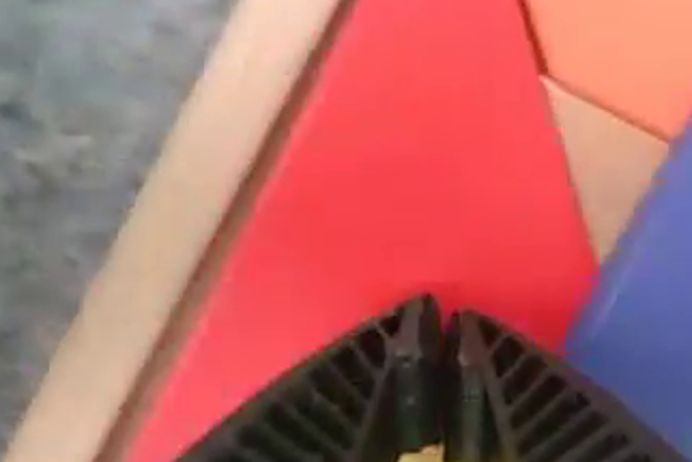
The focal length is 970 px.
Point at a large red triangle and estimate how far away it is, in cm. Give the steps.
Pixel: (417, 179)
Opposite edges: (281, 156), (579, 304)
Size in pixels = √((579 − 281)² + (304 − 156)²) = 333 px
True size ≈ 4.3 cm
Distance = focal length × true size / size in pixels = 970 × 4.3 / 333 = 12.5 cm
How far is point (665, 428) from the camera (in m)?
0.127
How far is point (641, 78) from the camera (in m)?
0.125
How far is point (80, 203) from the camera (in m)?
0.132
